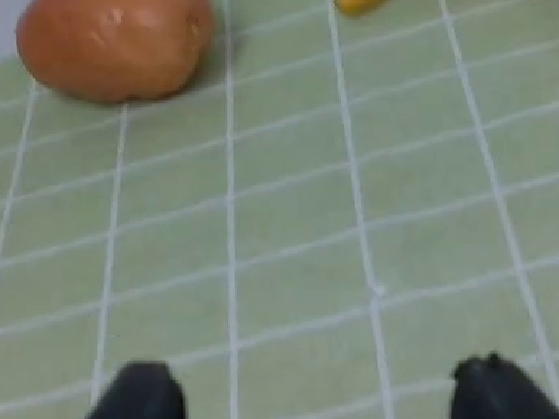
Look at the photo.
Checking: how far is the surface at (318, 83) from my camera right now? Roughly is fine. 52 cm.
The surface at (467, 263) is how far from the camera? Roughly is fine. 41 cm.
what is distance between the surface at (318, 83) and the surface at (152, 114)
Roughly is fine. 7 cm.
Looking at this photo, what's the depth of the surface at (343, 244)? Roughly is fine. 44 cm.
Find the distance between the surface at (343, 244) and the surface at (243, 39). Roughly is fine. 16 cm.
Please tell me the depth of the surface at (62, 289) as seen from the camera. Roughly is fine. 47 cm.
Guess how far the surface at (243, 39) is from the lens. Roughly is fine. 56 cm.
